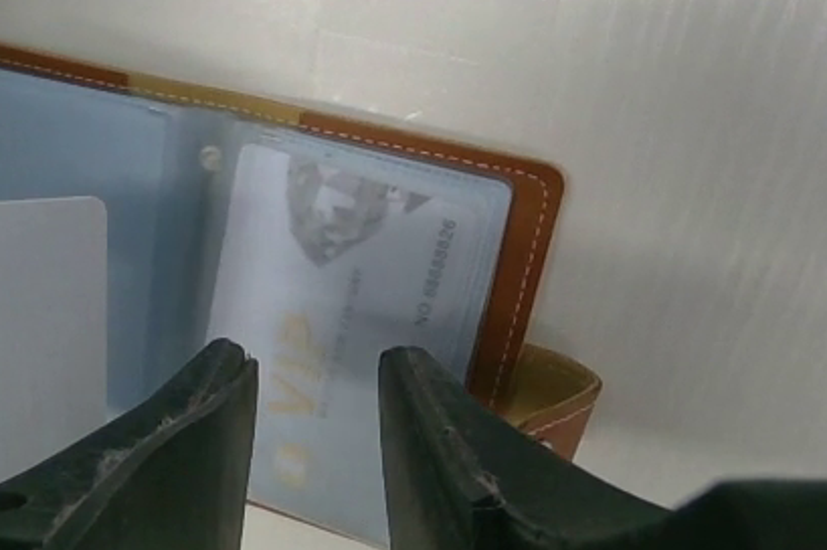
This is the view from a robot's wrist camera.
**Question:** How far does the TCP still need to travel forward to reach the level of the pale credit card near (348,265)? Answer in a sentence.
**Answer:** It's 1.1 inches.

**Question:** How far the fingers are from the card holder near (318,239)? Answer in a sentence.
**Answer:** It's 1.3 inches.

